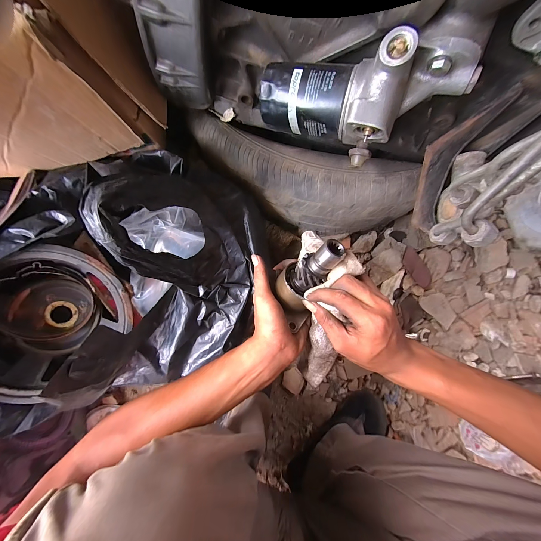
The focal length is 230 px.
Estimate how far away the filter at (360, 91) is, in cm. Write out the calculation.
Edge pixels: (258, 97), (492, 28)
Physical span ≈ 27.7 cm
Span in pixels = √((492 − 258)² + (97 − 28)²) = 244 px
Depth = focal length × physical span / span in pixels = 230 × 27.7 / 244 = 26.1 cm
